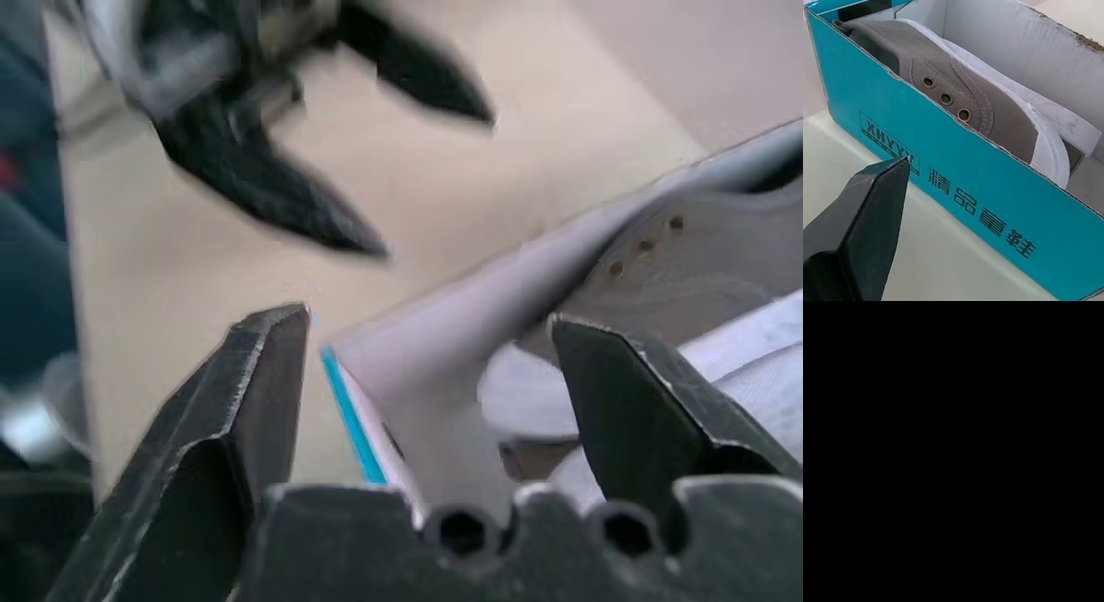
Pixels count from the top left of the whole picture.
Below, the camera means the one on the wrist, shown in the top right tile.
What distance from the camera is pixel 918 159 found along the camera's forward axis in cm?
19.4

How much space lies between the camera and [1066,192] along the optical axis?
4.95 inches

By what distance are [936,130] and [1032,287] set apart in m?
0.12

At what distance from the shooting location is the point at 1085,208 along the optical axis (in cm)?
12.3

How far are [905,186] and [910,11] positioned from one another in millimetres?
193

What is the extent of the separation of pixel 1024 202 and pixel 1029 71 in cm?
15.5

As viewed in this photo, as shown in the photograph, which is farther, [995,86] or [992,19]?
[992,19]

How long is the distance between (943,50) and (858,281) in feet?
0.56

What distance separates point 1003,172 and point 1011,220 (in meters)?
0.04

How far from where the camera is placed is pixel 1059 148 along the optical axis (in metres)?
0.17

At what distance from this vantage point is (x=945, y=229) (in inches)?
8.07

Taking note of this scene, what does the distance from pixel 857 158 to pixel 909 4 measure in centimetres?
12.5

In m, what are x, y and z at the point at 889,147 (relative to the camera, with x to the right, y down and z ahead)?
(-0.042, -0.002, 0.209)

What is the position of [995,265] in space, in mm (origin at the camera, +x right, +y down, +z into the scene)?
(27, 75, 196)

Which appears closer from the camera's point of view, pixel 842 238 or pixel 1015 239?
pixel 842 238

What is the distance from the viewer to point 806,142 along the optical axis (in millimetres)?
238

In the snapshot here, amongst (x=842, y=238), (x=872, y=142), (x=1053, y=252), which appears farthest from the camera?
(x=872, y=142)

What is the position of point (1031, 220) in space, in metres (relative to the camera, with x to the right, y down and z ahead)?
(0.040, 0.036, 0.153)

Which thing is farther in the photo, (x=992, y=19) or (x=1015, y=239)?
(x=992, y=19)

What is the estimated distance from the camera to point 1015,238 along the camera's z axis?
174 millimetres

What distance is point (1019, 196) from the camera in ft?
0.48

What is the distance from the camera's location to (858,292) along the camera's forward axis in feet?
0.22

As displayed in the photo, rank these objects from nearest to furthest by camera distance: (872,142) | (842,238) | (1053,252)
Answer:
(842,238), (1053,252), (872,142)
